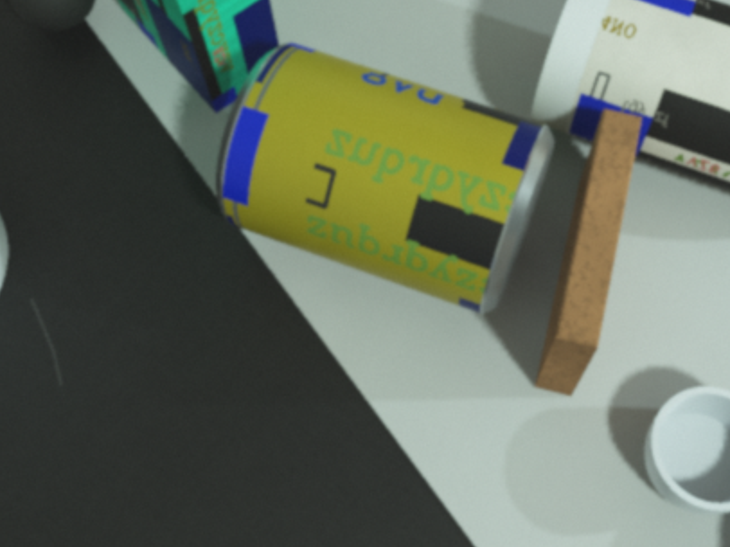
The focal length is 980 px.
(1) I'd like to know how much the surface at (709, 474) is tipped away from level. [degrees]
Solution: 0
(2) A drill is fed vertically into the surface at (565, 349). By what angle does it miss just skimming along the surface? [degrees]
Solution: 0
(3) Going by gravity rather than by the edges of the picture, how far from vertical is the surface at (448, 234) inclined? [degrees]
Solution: 45
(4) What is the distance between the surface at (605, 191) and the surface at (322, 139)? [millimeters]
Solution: 100
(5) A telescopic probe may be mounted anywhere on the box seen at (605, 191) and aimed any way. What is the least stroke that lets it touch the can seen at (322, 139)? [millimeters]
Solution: 14
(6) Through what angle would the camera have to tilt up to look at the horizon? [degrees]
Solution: 68
